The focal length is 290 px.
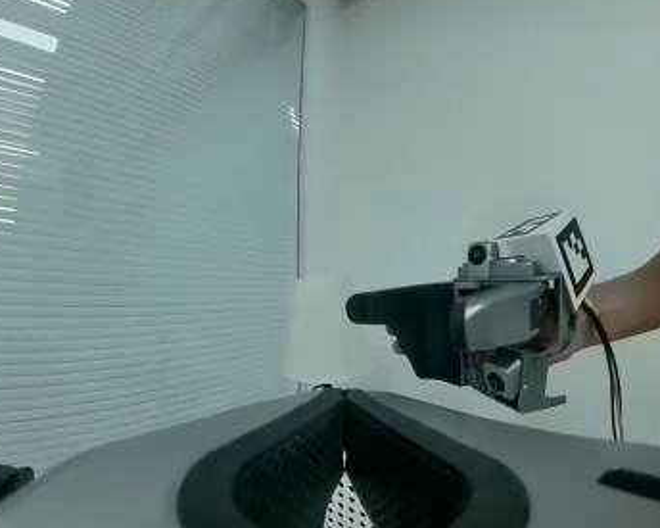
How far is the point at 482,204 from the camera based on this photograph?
0.920 m

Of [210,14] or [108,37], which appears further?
[210,14]

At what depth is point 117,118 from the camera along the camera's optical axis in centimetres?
55.4

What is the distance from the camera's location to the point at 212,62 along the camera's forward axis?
74.5 cm

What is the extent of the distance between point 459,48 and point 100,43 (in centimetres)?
126.9

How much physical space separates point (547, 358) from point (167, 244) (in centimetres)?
75.9

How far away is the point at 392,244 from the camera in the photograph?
109.1 cm

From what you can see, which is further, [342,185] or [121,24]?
[342,185]

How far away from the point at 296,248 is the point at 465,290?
82.6 centimetres

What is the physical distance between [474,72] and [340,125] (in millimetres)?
627

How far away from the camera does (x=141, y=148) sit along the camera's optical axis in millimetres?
607

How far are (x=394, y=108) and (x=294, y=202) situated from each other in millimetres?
605

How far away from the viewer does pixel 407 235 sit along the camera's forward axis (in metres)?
1.061

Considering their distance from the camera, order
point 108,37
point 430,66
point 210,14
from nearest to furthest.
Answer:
point 108,37
point 210,14
point 430,66

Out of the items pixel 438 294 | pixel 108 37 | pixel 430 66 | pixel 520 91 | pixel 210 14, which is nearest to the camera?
pixel 438 294

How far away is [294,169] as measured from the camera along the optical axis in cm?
103.0

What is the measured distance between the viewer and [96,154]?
1.724ft

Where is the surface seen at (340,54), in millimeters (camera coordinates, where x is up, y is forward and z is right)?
(1074, 1278, 47)

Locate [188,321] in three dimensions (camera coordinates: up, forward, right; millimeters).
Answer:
(-151, 708, -365)

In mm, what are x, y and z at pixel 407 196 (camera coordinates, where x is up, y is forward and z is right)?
(259, 1071, 299)

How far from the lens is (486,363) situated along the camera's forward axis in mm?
214

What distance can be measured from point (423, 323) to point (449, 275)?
79.7 centimetres

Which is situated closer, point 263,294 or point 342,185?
point 263,294
